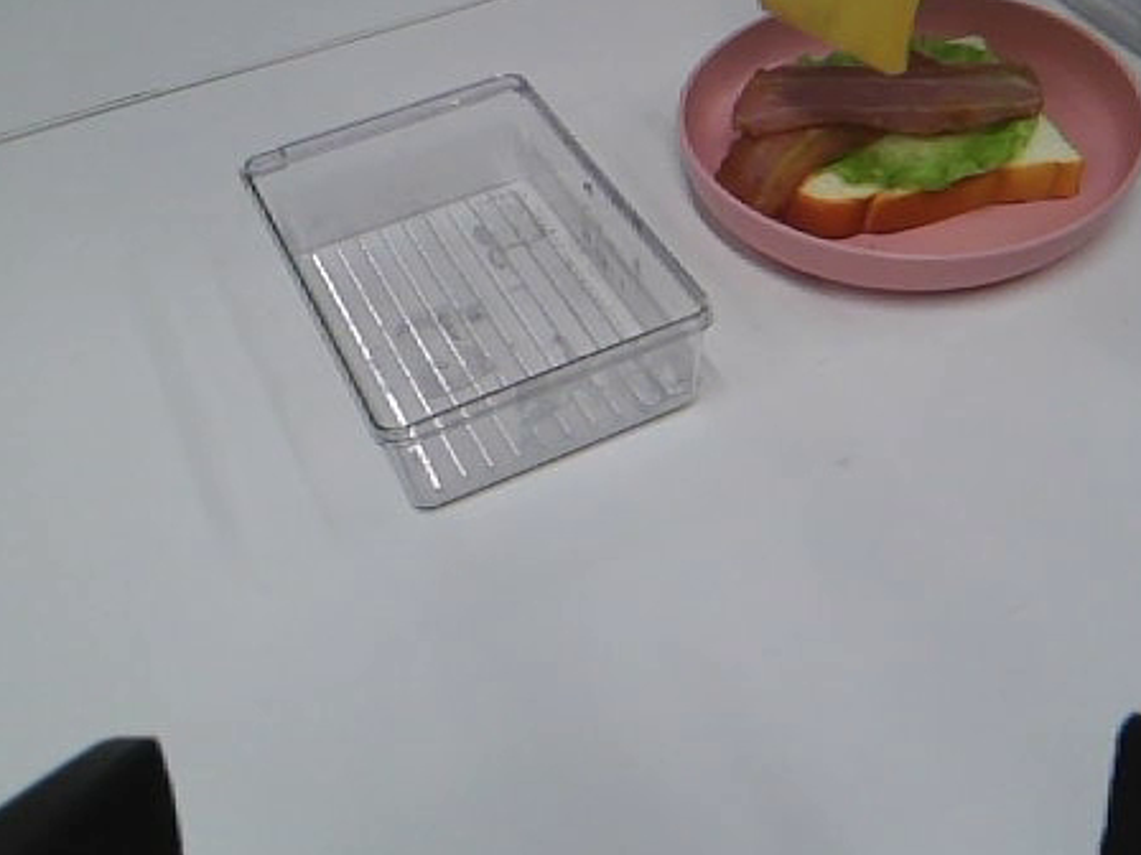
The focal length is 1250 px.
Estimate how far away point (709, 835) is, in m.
0.380
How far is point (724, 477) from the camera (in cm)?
47.4
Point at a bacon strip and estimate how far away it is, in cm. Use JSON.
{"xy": [930, 100], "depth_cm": 55.3}
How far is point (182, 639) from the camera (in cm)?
43.9
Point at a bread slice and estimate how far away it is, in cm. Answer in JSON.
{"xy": [834, 207], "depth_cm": 54.5}
